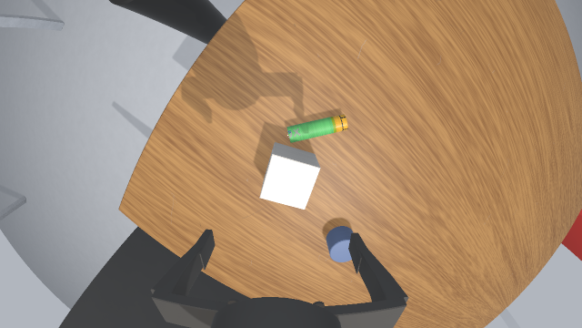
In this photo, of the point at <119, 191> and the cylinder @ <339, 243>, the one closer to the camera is the cylinder @ <339, 243>.
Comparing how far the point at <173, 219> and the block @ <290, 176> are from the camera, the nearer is the block @ <290, 176>.
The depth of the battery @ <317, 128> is 23.8 cm.
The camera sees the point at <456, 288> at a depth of 38.0 cm.
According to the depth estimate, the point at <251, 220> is 29.5 cm from the camera.
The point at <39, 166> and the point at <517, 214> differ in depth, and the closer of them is the point at <517, 214>.
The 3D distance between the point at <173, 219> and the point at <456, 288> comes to 60.3 cm.
